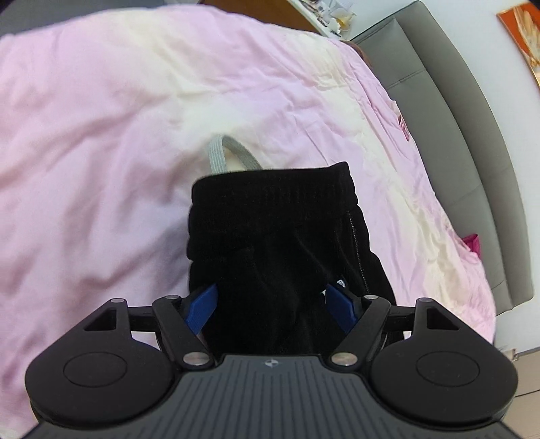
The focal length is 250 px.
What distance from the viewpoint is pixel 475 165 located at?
2.980ft

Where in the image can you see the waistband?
(273, 189)

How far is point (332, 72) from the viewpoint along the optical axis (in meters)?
0.499

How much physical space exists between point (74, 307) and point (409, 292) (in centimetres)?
59.0

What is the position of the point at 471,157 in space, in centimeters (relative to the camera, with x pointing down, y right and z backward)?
(-33.5, 100.4, -90.1)

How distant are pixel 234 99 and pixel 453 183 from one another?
3.890ft

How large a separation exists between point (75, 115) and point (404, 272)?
2.002ft

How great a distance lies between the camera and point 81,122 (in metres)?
0.140

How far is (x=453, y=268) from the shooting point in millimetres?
636

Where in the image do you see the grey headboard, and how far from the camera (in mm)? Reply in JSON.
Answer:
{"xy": [473, 141], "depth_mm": 875}

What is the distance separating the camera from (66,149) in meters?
0.132

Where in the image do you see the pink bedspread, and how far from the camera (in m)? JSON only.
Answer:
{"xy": [95, 141], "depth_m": 0.147}

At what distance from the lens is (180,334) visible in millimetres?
70

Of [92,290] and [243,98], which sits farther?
[243,98]

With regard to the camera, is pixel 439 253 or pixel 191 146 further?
pixel 439 253

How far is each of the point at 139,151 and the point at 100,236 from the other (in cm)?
7.4

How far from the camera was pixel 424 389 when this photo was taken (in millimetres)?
42

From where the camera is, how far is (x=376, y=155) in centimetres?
55.9

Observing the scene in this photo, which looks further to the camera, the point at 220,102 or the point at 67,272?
the point at 220,102

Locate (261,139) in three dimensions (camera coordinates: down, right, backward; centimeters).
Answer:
(-9.9, -1.1, -27.6)
